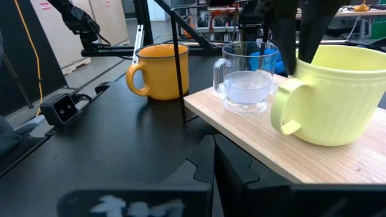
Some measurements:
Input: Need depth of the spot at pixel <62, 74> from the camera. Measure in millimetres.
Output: Approx. 2264 mm
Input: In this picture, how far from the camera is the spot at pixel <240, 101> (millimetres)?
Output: Approx. 263 mm
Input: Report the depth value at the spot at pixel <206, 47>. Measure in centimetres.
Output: Approx. 65.1 cm
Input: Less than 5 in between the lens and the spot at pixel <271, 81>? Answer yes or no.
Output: No
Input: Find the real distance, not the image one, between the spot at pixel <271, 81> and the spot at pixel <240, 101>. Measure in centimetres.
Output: Approx. 4.6 cm
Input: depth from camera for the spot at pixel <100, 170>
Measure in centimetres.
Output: Approx. 26.0 cm
